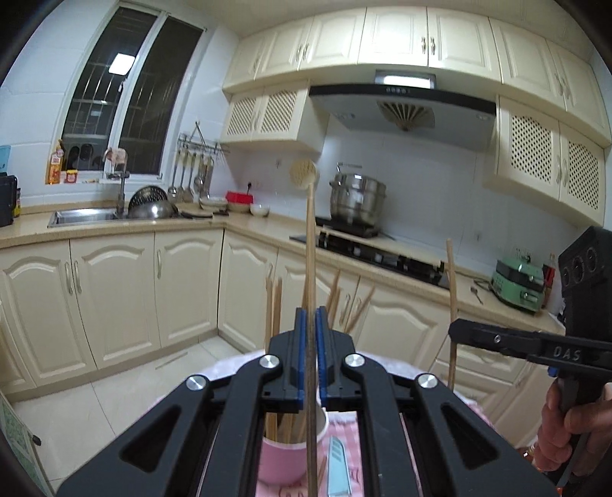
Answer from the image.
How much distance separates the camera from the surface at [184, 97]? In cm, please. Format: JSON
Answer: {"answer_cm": 124.1}
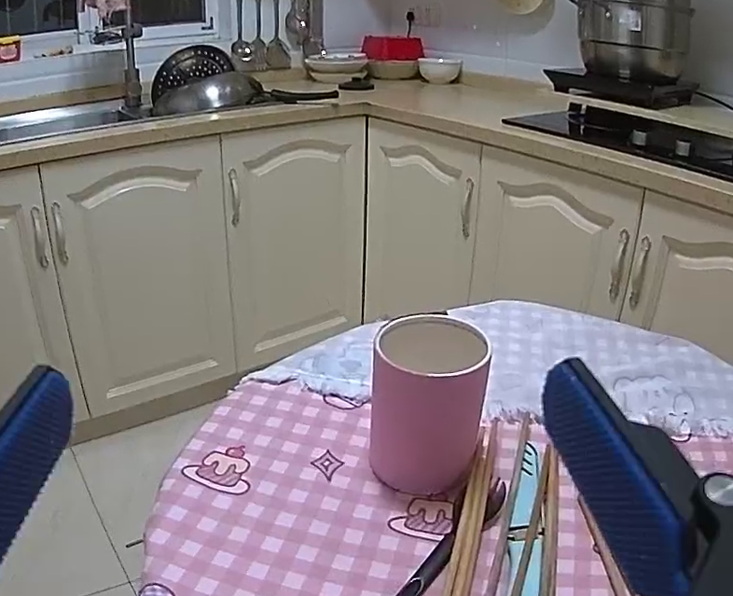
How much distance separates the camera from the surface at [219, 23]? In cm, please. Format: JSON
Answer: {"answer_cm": 173.9}
